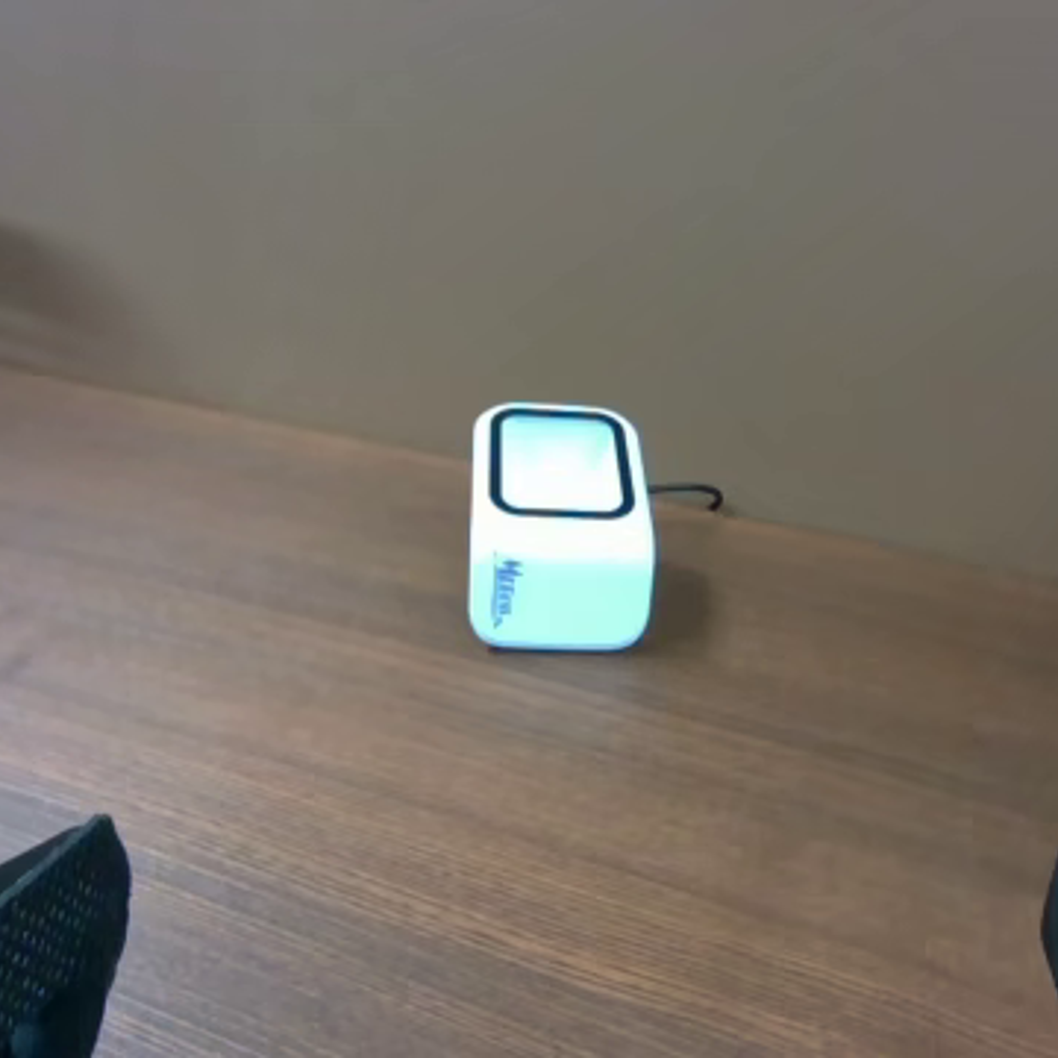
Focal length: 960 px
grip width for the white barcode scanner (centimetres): 8.7
